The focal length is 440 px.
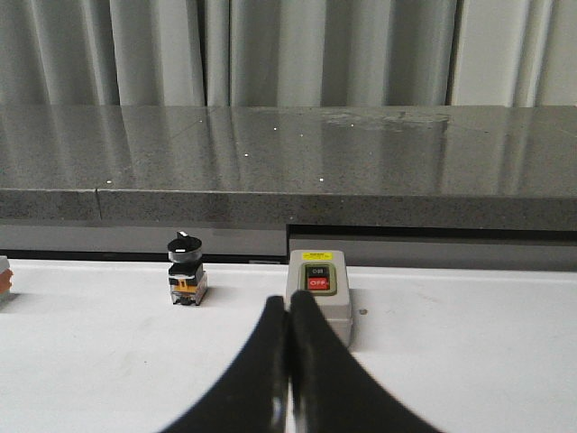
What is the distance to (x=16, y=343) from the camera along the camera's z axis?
41.5cm

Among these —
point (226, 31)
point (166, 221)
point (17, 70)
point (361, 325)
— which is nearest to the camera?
point (361, 325)

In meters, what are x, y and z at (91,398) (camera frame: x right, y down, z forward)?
(-0.152, 0.151, 0.352)

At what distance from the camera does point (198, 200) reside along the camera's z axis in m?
0.514

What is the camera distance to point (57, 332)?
429 mm

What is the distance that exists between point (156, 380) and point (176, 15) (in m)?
0.882

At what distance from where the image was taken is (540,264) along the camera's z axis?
521 mm

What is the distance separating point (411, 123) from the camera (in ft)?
2.847

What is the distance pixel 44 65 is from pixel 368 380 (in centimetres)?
126.1

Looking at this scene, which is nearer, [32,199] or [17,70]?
[32,199]

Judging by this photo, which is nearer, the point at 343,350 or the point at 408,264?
the point at 343,350

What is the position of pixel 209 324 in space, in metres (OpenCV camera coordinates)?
(-0.075, 0.116, 0.437)

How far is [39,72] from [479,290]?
1159 millimetres

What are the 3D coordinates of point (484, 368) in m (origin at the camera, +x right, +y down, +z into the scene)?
(0.167, 0.136, 0.376)

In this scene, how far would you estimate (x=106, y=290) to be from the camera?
0.499 meters

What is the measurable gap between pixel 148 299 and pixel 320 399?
0.443 m

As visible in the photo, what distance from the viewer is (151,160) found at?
64.6 centimetres

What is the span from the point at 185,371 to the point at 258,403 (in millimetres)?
339

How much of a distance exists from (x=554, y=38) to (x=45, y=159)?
1.036 metres

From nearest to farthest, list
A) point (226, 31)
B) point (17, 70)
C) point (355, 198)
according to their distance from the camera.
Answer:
point (355, 198), point (226, 31), point (17, 70)

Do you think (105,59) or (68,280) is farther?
(105,59)

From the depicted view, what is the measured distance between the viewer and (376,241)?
527 mm

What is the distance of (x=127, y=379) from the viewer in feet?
1.215
